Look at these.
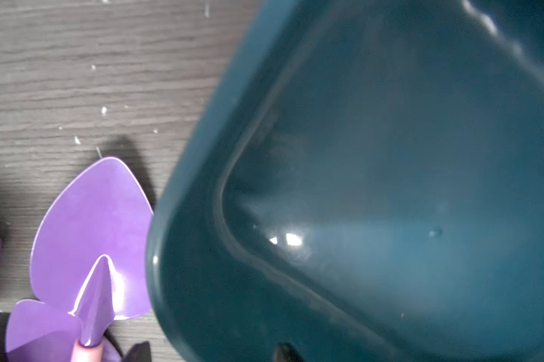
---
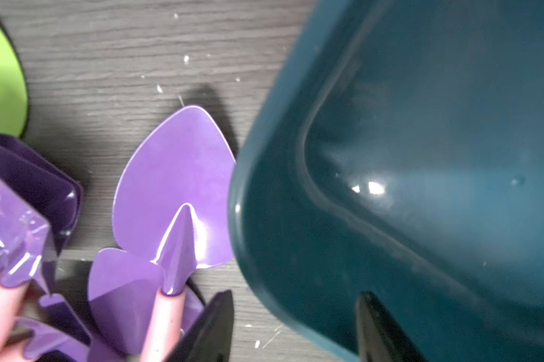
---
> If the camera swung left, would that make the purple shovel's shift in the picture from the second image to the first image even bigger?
no
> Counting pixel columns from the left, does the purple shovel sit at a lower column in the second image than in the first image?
no
